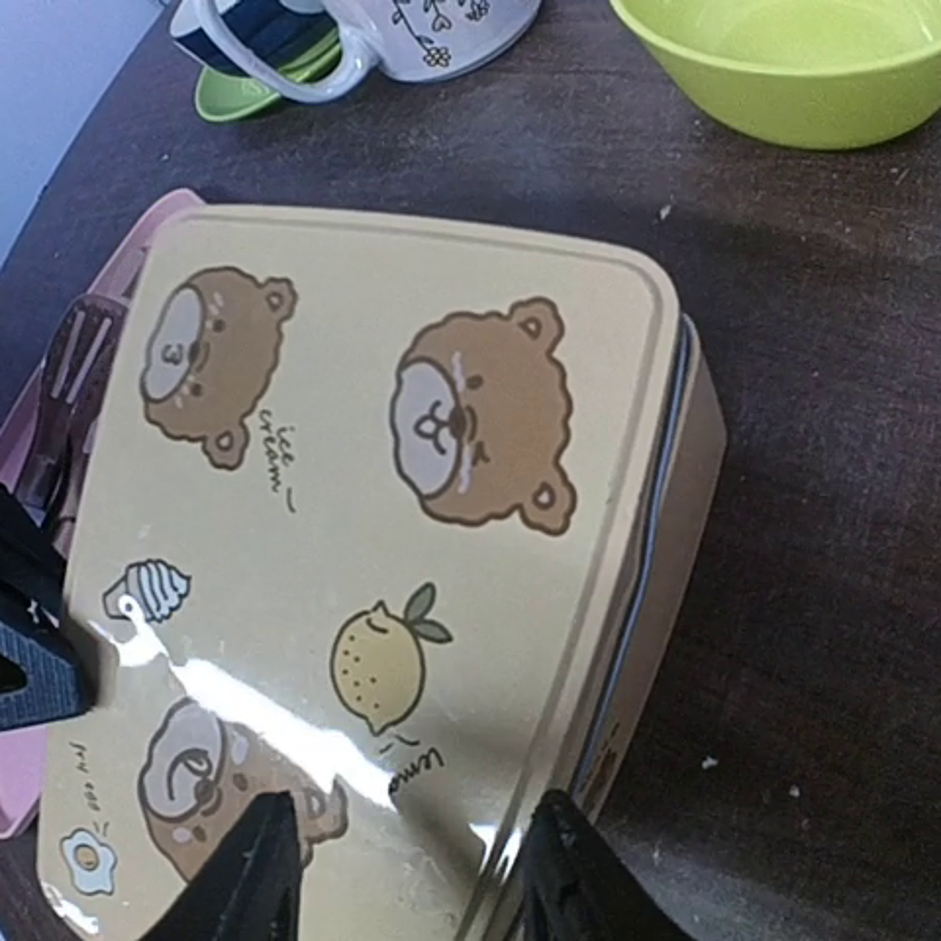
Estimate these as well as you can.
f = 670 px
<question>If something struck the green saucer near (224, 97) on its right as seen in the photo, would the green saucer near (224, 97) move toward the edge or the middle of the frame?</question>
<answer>The edge</answer>
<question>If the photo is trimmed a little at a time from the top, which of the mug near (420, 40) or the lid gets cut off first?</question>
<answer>The mug</answer>
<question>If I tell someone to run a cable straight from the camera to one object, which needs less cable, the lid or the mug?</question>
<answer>The lid</answer>
